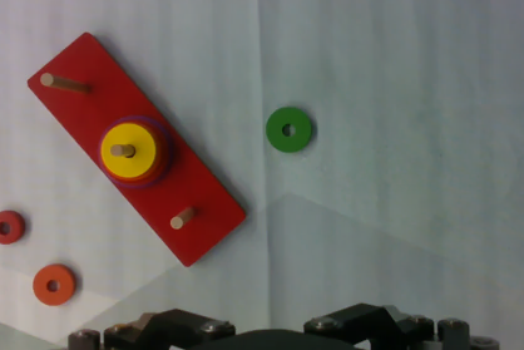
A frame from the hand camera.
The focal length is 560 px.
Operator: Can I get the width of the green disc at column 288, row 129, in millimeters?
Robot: 33 millimeters
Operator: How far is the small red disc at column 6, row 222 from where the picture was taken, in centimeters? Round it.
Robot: 42 centimeters
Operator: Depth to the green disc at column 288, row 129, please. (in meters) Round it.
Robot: 0.42 meters
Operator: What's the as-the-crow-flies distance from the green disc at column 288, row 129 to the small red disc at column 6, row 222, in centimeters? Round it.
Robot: 22 centimeters
